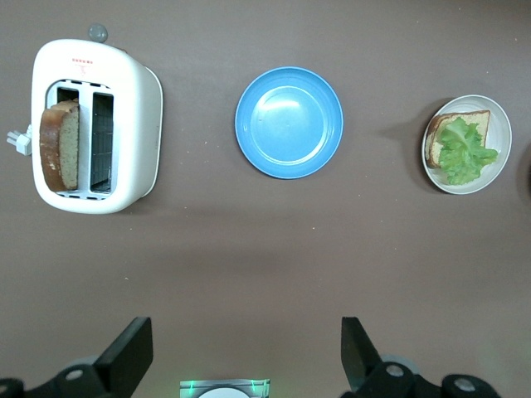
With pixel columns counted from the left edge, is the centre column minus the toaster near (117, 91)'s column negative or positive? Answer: positive
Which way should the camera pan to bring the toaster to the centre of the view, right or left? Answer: left
